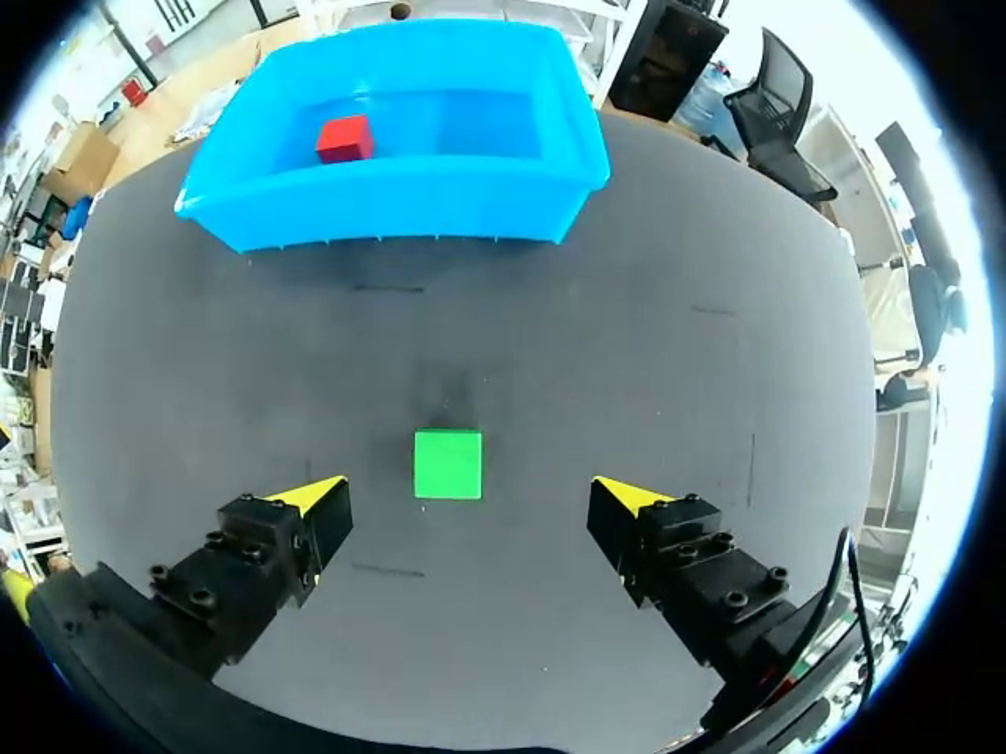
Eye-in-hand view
Let's figure out how wide the green cube at (x=447, y=465) is.
a. 2.9 centimeters
b. 1.4 centimeters
Answer: a
I'd like to know the distance between the red cube at (x=346, y=139) and the blue box at (x=393, y=198).
a. 3.4 centimeters
b. 7.2 centimeters
Answer: b
In this picture, how far from the camera is the blue box at (x=393, y=198)?
a. 27.3 centimeters
b. 13.8 centimeters
Answer: b
